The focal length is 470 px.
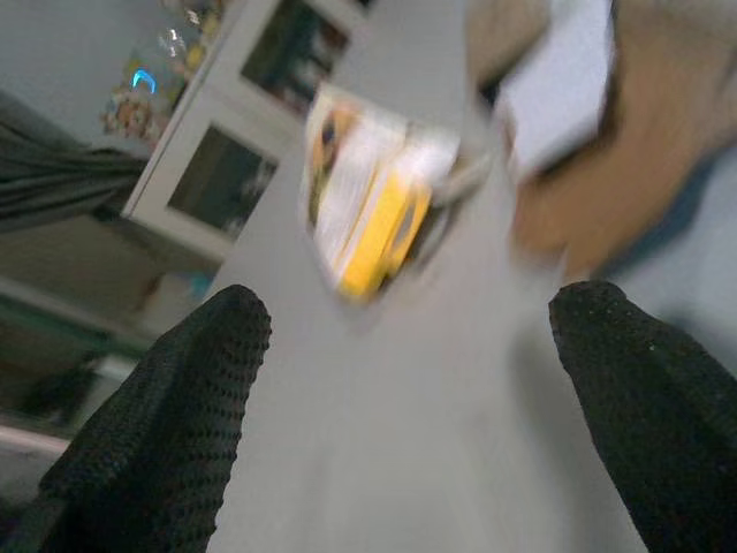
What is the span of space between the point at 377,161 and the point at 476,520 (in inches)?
7.59

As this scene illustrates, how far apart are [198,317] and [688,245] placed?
14.6 cm

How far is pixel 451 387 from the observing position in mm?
205

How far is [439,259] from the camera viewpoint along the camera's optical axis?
0.840 feet

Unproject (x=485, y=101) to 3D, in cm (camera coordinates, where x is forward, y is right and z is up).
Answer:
(26.8, 6.6, 10.0)

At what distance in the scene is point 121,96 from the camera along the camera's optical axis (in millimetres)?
1193

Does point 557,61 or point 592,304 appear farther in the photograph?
point 557,61

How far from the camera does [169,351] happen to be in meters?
0.072

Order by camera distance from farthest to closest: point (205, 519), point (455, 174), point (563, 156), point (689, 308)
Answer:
point (455, 174)
point (563, 156)
point (689, 308)
point (205, 519)

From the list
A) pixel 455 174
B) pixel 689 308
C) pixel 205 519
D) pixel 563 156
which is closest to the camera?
pixel 205 519

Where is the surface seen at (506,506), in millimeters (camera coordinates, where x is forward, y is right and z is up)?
(158, 46, -79)

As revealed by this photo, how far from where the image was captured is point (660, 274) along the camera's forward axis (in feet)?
0.492

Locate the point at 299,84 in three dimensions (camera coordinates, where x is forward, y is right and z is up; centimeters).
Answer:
(112.6, -17.2, 46.3)

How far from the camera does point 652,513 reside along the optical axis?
6.7cm

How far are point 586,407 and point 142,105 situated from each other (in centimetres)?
137.9

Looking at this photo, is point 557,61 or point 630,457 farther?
point 557,61

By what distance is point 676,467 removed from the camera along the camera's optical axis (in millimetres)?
61

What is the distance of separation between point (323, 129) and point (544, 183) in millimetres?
196

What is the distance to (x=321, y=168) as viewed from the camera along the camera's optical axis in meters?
0.329

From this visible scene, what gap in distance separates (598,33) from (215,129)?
101.7 centimetres

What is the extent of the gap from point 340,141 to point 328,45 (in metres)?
0.923

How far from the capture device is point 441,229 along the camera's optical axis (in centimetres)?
26.6
